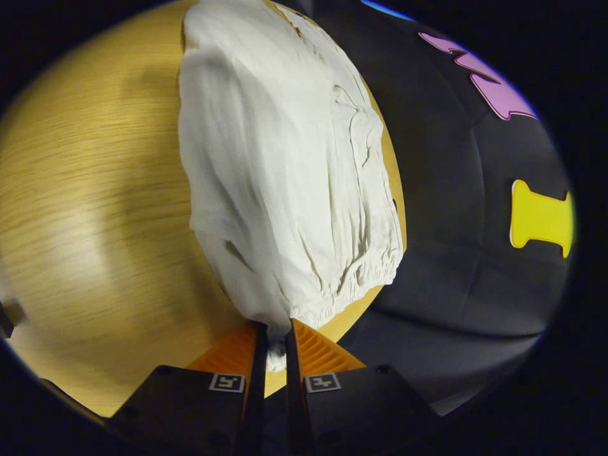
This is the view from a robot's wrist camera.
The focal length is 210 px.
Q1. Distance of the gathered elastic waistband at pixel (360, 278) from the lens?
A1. Looking through the camera, the gathered elastic waistband at pixel (360, 278) is about 22.2 cm away.

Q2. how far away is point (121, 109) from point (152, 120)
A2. Point (121, 109) lies at a distance from point (152, 120) of about 2.4 cm.

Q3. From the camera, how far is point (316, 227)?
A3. The depth of point (316, 227) is 16.4 cm.

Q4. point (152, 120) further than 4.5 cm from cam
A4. yes

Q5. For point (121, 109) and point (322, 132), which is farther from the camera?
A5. Between point (121, 109) and point (322, 132), the greater distance from the camera belongs to point (322, 132).

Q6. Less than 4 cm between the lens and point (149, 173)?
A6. no

